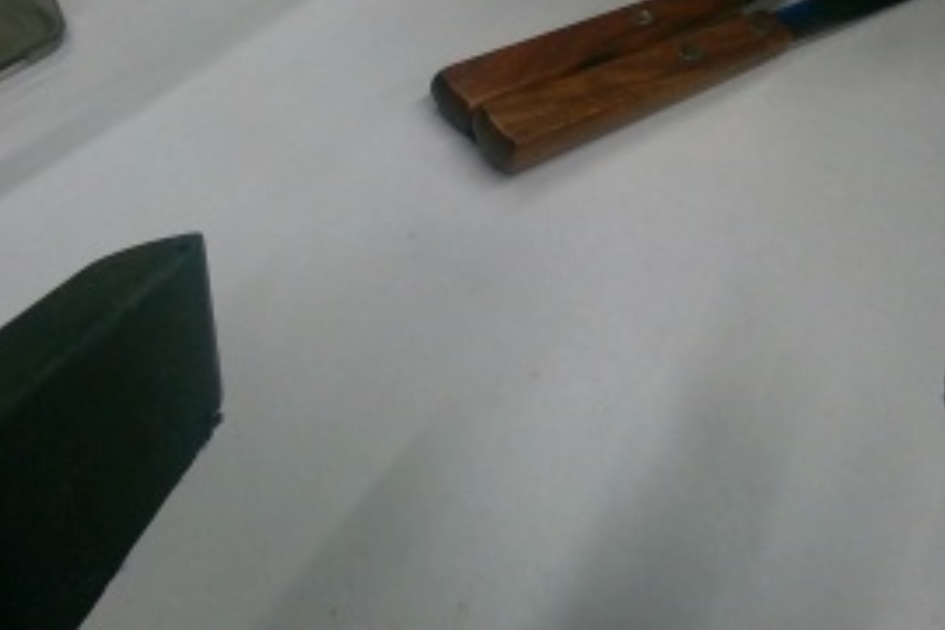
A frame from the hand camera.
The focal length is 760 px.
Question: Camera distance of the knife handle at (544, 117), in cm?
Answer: 18

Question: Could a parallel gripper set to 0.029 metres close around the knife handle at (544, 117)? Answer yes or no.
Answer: yes

